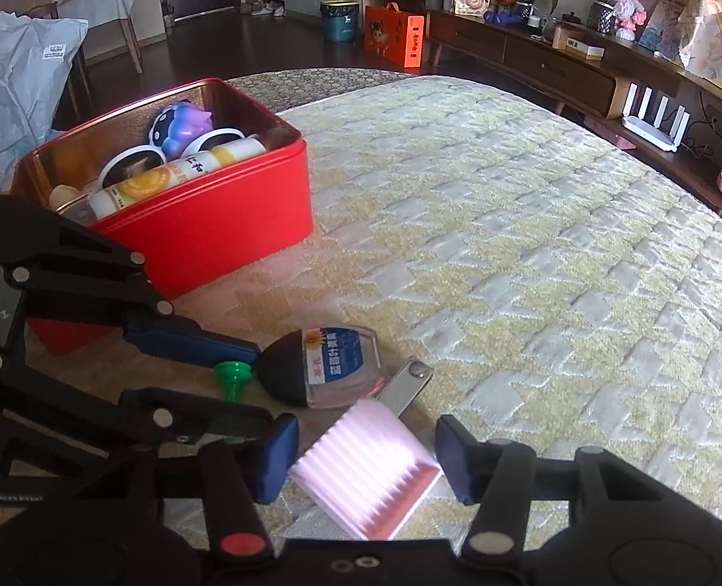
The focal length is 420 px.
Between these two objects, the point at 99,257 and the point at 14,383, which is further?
the point at 99,257

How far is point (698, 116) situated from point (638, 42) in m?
0.386

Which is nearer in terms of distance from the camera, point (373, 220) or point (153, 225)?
point (153, 225)

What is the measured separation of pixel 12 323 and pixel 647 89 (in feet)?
5.871

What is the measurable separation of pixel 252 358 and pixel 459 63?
2343mm

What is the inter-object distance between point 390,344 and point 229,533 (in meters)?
0.146

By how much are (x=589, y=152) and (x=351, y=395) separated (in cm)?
34.0

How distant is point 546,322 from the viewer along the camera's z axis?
0.206 m

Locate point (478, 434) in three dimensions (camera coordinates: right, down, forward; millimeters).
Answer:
(49, 58, 164)

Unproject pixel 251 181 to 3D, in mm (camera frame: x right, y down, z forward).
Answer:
(-55, -57, 203)

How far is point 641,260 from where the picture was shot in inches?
9.61

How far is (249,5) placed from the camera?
3907 mm

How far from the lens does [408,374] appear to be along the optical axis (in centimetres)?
17.2

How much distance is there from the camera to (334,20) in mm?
2377

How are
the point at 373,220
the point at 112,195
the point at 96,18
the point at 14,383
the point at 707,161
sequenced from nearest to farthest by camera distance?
the point at 14,383, the point at 112,195, the point at 373,220, the point at 707,161, the point at 96,18

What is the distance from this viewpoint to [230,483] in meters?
0.071

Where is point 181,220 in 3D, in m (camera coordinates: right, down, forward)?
(-0.088, -0.037, 0.192)

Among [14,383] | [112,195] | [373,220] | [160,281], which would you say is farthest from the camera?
[373,220]

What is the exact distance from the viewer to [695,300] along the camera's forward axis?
218 mm

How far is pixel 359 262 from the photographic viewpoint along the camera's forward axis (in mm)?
236

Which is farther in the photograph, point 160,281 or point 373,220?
point 373,220

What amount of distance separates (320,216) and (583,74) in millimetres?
1565

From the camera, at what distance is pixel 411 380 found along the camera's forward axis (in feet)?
0.560
